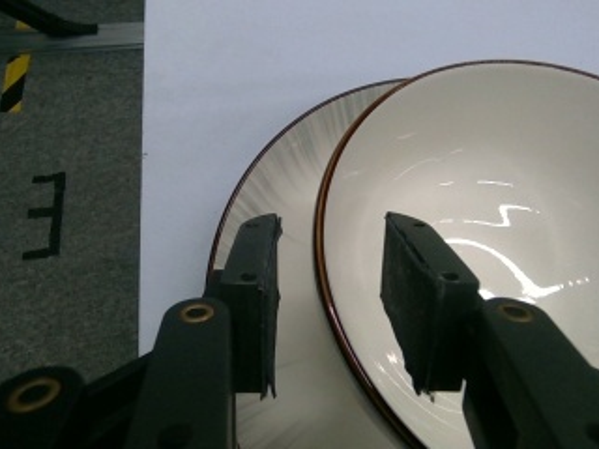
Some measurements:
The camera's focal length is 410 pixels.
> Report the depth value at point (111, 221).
33.3 inches
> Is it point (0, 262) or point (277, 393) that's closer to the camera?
point (277, 393)
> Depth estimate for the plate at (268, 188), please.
6.0 inches
